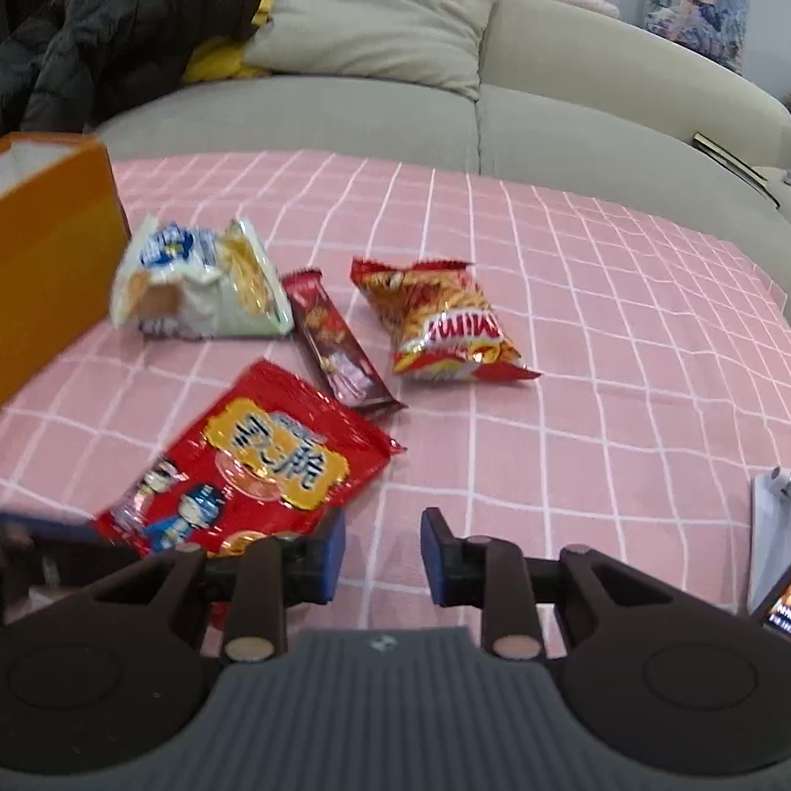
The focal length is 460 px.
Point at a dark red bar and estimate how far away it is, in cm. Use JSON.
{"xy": [337, 341], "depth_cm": 23.8}
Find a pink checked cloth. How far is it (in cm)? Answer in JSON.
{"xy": [605, 396], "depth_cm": 24.5}
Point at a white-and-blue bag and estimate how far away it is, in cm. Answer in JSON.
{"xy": [197, 280], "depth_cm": 22.4}
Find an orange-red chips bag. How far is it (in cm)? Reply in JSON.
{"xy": [446, 323], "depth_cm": 21.6}
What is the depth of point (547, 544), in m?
0.188
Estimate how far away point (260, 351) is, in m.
0.249
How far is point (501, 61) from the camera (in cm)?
76.9
